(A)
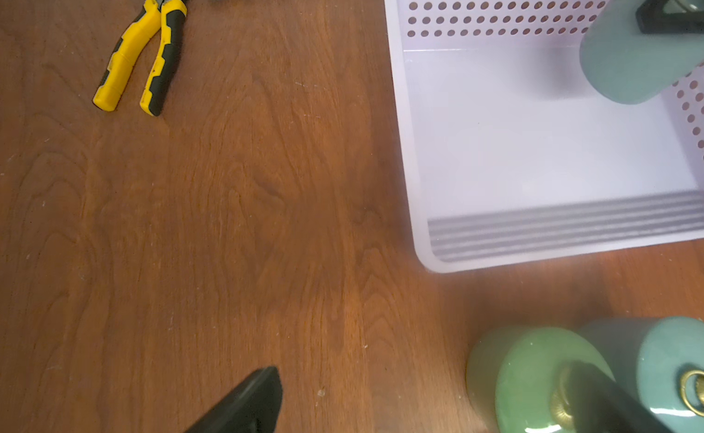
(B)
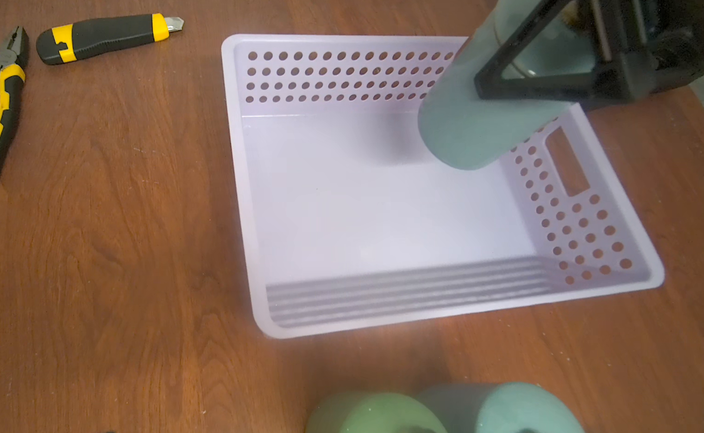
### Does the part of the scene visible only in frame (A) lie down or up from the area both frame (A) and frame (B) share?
down

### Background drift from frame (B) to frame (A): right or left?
right

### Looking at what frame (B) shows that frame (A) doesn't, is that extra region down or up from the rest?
up

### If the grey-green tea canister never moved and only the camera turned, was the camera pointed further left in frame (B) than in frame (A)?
no

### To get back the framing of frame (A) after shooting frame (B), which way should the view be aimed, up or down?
down

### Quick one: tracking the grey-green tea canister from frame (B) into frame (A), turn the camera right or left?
right

